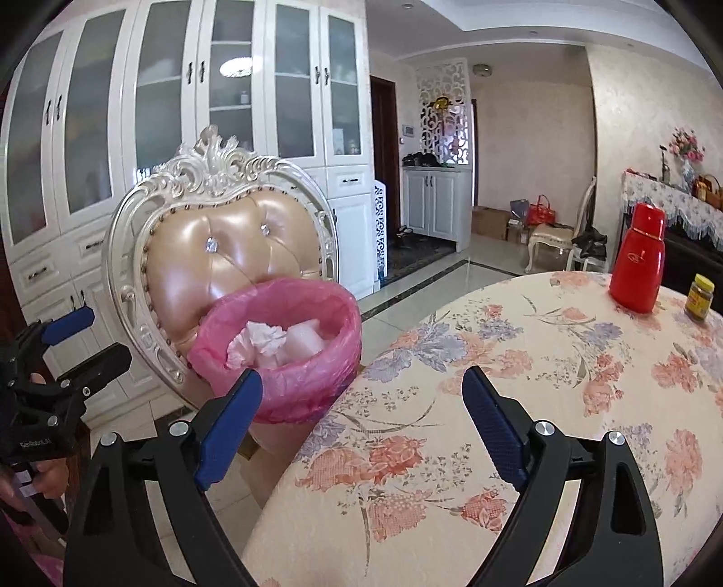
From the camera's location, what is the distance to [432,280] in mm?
2466

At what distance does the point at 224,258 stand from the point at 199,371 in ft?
0.72

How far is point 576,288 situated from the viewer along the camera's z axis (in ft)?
1.66

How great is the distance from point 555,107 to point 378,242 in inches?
127.72

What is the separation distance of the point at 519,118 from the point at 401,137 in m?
1.82

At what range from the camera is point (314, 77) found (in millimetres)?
1261

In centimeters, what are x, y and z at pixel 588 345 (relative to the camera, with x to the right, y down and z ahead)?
(35.5, 7.5, 33.0)

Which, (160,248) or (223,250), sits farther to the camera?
(223,250)

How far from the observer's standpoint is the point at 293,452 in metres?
0.37

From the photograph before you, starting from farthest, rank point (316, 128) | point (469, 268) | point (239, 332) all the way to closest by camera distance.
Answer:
point (469, 268) > point (316, 128) > point (239, 332)

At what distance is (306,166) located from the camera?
4.841ft

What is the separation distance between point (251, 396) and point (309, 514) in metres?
0.15

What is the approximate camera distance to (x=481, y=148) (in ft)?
11.56

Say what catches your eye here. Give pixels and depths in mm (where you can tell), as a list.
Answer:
- yellow-lidded jar (699, 297)
- red thermos (639, 257)
- round floral table (519, 384): 288 mm

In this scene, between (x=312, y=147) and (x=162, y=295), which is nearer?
(x=162, y=295)

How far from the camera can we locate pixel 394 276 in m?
2.50

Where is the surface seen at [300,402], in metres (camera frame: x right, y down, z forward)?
(-0.075, 0.121, 0.304)

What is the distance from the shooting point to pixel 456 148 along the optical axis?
290.5 cm
